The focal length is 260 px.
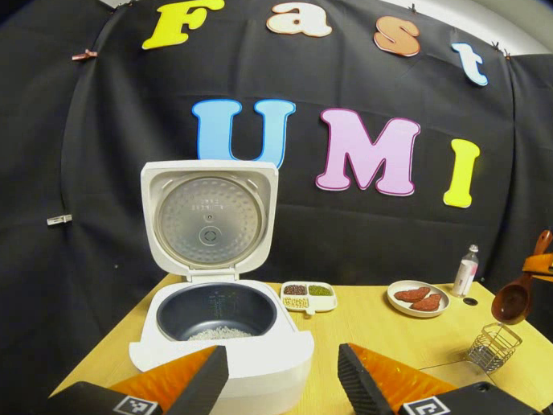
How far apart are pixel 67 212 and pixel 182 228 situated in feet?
2.216

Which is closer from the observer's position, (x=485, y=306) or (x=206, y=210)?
(x=206, y=210)

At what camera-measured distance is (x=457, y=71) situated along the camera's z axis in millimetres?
710

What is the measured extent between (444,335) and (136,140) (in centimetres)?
114.5

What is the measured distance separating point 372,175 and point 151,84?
83.8cm

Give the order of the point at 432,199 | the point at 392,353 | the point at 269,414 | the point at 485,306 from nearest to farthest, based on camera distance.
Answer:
the point at 269,414 < the point at 392,353 < the point at 485,306 < the point at 432,199

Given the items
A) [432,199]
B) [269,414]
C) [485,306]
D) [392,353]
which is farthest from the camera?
[432,199]

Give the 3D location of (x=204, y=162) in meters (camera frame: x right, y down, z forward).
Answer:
(-0.120, -0.088, 0.415)

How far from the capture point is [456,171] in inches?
30.99

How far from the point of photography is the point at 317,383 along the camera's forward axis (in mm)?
348

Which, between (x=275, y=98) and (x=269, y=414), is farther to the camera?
(x=275, y=98)

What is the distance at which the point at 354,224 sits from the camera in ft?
2.719

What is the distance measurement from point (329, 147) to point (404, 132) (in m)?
0.280

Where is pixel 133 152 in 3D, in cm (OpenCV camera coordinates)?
(-49.2, -22.8, 77.2)

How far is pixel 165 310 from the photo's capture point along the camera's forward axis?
0.375 metres

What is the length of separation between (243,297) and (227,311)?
6.0cm

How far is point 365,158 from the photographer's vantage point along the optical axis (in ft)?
2.583

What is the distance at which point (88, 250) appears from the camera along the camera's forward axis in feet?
2.568

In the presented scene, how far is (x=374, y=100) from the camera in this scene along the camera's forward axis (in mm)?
750

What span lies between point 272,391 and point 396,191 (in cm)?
77.9

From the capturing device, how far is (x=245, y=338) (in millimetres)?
270

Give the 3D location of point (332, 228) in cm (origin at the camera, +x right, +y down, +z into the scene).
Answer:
(18.5, 7.8, 83.2)

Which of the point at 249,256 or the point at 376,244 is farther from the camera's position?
the point at 376,244
